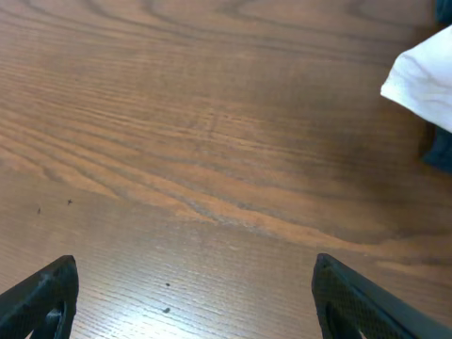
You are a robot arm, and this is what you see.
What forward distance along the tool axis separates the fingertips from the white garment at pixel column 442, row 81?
Estimated 6.6 inches.
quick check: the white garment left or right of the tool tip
Right for the white garment.
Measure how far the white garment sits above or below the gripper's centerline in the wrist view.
1.4 inches up.
